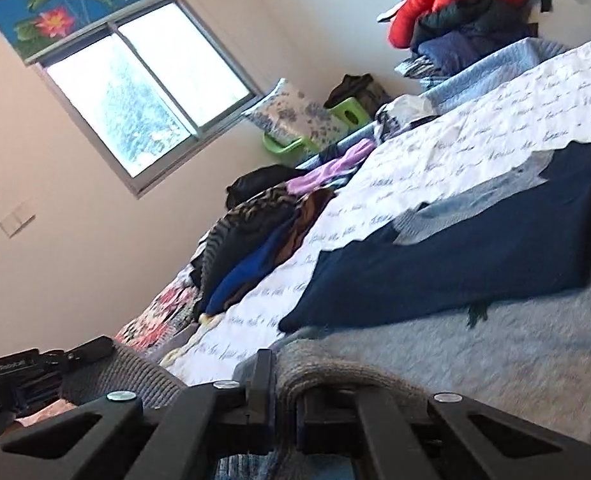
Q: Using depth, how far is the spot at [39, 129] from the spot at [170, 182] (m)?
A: They're about 0.772 meters apart.
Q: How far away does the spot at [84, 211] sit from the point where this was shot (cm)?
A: Roughly 223.0 centimeters.
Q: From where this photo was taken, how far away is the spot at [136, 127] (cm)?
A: 253.3 centimeters from the camera.
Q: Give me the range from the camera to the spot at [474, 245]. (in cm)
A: Estimated at 41.5 centimeters.
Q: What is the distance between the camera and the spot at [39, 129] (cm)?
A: The depth is 216.5 centimeters.
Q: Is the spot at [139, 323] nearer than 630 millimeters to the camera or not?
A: No.
